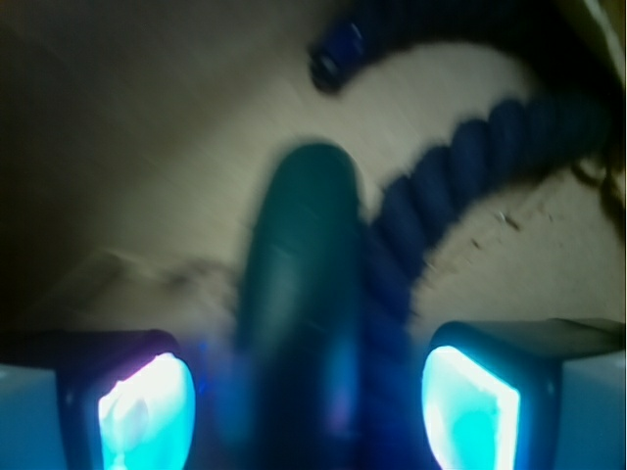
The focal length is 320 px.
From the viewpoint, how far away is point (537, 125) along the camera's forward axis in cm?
7.0

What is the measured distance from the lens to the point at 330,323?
0.183ft

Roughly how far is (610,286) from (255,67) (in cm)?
12.0

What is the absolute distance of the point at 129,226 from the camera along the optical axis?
8.0 cm

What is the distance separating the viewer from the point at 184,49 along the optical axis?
76 mm

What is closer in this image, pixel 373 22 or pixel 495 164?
pixel 495 164

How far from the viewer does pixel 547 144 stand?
0.073m

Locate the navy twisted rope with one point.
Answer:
(445, 181)

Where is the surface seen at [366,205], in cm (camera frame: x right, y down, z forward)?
(1.9, -1.0, 8.9)

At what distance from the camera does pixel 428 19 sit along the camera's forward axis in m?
0.090

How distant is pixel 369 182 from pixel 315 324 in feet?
0.163

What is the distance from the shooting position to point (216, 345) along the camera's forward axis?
0.242ft

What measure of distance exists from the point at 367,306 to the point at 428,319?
0.089 ft

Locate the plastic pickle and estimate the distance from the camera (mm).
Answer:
(299,284), 56 mm

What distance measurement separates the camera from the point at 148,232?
0.080 m

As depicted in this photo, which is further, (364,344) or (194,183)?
(194,183)

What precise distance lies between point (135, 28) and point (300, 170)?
4.8 centimetres

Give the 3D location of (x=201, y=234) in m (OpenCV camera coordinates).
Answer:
(-0.025, -0.001, 0.082)

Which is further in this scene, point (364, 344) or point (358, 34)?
point (358, 34)
